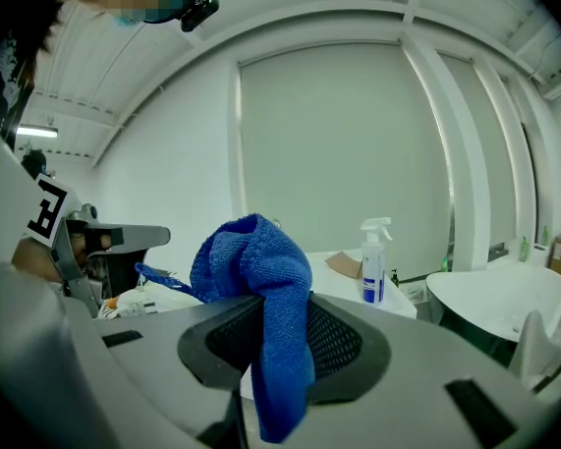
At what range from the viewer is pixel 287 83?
91.1cm

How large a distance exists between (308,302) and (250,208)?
1017 mm

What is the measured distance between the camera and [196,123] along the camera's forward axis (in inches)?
39.04

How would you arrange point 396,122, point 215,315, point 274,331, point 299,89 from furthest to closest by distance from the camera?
1. point 299,89
2. point 396,122
3. point 274,331
4. point 215,315

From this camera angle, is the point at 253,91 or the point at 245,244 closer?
the point at 245,244

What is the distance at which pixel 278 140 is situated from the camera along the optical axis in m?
0.973

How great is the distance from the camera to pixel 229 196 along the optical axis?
93.9cm

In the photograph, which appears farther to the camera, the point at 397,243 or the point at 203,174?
the point at 203,174

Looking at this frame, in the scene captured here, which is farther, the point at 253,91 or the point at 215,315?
the point at 253,91

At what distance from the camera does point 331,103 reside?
85.1 cm

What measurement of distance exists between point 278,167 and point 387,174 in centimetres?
75.5

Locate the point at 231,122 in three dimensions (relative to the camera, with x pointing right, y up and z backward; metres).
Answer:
(-0.371, 0.751, -0.936)

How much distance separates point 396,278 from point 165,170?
2.065m

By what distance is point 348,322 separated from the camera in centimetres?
5.9

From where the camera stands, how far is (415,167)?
0.771 metres

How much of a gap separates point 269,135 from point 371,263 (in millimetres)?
1042

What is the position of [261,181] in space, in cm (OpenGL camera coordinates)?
(-13.5, 30.8, -103.0)

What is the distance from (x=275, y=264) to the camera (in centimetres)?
9.2

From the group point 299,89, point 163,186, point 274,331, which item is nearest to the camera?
point 274,331

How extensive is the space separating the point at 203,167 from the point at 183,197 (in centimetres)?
30.2

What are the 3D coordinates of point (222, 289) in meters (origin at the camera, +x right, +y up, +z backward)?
(-0.041, -0.046, -0.098)

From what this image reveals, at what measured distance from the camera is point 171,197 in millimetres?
1089

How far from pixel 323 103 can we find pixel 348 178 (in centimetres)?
59.3
